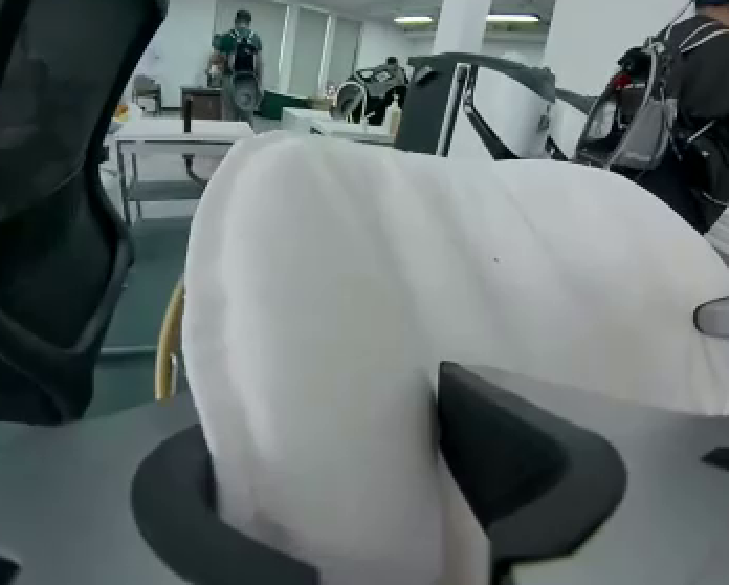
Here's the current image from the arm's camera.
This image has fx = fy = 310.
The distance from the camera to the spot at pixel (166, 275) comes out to 1.22 meters.
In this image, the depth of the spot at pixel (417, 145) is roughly 1.38 meters.
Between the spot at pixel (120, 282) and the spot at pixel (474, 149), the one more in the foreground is the spot at pixel (120, 282).
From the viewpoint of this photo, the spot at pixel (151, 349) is 0.89 meters away.
